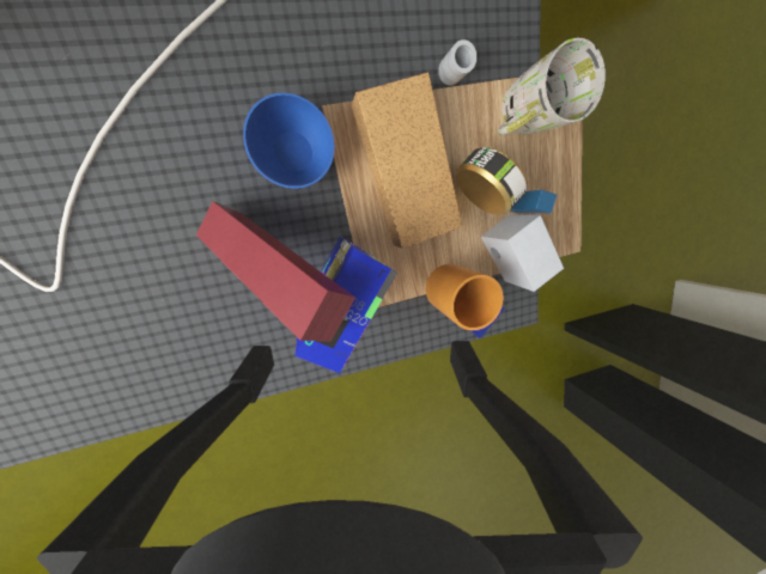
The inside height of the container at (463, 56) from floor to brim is 0.033 metres.
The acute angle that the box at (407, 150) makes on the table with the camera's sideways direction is 72 degrees.
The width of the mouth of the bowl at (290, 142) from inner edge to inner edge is 0.085 metres.
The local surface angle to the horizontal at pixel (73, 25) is 0 degrees.
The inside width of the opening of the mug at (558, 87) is 0.077 metres.
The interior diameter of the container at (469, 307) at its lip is 0.065 metres.
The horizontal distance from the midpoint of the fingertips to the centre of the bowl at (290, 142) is 0.150 metres.
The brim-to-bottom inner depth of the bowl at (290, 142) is 0.047 metres.
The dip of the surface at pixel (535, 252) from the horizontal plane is 0 degrees.
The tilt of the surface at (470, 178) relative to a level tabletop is 90 degrees.
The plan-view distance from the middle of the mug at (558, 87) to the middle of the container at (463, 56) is 0.117 metres.
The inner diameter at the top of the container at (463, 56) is 0.023 metres.
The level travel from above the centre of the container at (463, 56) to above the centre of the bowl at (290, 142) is 0.222 metres.
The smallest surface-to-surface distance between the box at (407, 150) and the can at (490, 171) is 0.014 metres.
